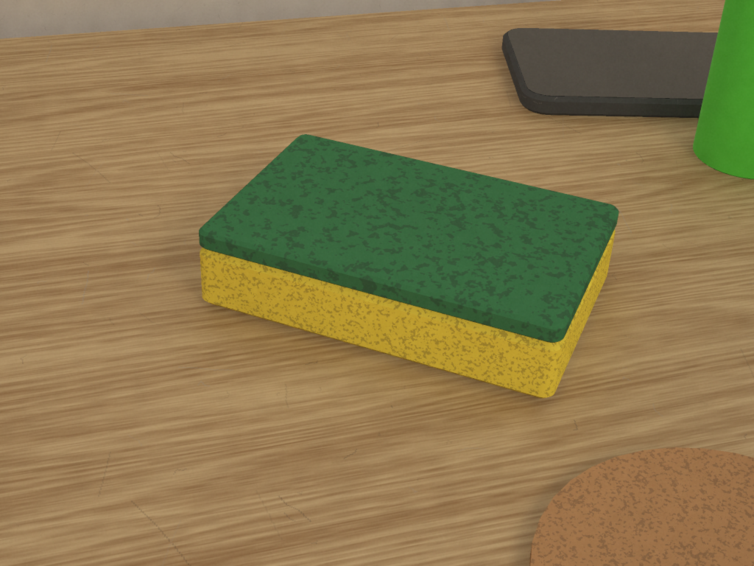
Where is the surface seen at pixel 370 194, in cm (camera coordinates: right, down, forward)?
(-0.2, -2.7, 34.3)

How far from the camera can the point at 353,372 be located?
12.30 inches

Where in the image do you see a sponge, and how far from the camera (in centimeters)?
[413,261], 31.3 centimeters

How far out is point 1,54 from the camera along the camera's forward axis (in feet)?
1.570

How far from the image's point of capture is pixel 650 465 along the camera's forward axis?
0.281 meters

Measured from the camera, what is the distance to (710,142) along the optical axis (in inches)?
16.46

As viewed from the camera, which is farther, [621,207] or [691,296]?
[621,207]

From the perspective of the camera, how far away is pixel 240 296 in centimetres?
32.7

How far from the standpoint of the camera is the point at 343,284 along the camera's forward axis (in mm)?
310

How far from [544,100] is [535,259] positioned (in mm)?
149

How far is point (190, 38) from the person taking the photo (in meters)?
0.502

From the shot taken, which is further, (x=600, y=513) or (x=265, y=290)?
(x=265, y=290)

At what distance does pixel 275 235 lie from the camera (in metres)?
0.321

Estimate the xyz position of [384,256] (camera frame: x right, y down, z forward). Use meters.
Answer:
(0.002, -0.007, 0.315)

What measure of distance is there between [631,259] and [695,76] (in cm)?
14.0

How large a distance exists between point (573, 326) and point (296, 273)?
7.7 cm

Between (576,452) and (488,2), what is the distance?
0.340 metres
